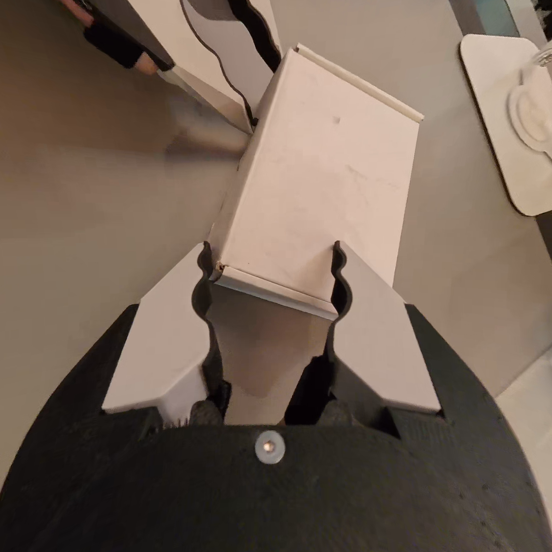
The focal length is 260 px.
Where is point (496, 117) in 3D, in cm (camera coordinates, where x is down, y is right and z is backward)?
(-18.5, 25.5, -29.8)

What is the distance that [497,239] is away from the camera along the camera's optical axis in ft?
0.92

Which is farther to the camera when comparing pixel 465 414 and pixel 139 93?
pixel 139 93

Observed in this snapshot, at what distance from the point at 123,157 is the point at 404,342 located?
0.633 ft

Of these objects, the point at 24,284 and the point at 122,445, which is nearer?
the point at 122,445

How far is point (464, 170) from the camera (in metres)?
0.28

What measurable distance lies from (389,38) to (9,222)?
1.196 feet

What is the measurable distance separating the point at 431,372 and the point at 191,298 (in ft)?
0.25

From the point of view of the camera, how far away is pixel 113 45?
0.422 ft

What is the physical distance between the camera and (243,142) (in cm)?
19.7

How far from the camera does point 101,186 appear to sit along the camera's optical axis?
0.530 ft

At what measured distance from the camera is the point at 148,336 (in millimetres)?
77

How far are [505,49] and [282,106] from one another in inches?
14.93

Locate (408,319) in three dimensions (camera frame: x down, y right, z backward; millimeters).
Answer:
(14, 43, -85)

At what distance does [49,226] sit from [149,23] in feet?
0.40

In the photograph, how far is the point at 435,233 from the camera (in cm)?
25.2

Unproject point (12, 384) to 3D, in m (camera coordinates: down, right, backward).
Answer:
(0.057, -0.141, -0.138)

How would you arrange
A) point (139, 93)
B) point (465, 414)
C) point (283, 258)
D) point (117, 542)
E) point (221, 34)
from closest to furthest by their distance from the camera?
1. point (117, 542)
2. point (465, 414)
3. point (283, 258)
4. point (139, 93)
5. point (221, 34)

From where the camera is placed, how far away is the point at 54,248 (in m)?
0.15

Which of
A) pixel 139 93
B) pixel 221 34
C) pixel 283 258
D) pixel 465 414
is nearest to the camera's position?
pixel 465 414

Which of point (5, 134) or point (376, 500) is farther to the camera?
point (5, 134)

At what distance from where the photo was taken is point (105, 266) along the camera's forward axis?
15.8 centimetres

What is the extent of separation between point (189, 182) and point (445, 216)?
0.24 metres
